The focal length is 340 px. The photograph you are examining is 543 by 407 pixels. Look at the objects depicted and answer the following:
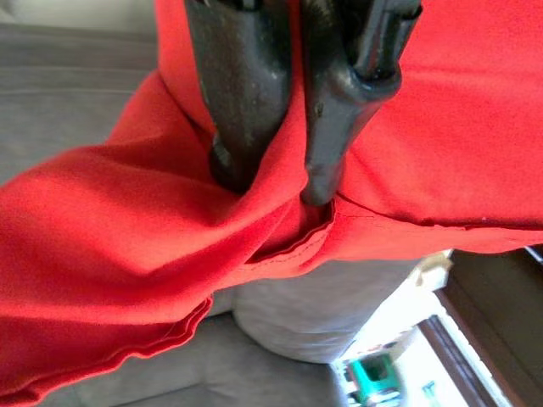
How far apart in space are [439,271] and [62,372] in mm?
1057

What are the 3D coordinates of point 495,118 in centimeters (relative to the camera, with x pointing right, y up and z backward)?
(6.6, 2.5, -9.8)

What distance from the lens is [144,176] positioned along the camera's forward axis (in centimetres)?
7.1

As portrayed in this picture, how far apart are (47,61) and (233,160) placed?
1.502 feet

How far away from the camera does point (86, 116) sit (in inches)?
15.29

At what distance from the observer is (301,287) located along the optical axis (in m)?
0.553

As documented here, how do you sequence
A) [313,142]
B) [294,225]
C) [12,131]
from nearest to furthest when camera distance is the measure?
[313,142] → [294,225] → [12,131]

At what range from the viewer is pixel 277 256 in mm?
78

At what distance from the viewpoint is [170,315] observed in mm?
64

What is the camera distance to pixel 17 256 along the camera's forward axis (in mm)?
68

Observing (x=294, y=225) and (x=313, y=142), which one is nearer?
(x=313, y=142)

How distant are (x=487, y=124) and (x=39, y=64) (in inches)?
18.79

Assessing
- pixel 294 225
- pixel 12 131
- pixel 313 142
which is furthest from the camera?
pixel 12 131

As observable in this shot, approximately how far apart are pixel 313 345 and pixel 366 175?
737 millimetres

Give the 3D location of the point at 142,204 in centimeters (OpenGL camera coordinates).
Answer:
(-2.6, 0.0, -6.6)

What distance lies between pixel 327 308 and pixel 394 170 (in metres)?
0.544

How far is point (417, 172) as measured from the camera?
9.9cm

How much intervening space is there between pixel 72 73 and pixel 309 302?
48.8cm

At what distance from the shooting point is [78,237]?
68 millimetres

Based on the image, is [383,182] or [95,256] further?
[383,182]

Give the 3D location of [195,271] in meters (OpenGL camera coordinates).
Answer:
(-0.015, -0.014, -0.067)

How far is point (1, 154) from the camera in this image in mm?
373

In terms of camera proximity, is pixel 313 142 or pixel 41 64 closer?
pixel 313 142
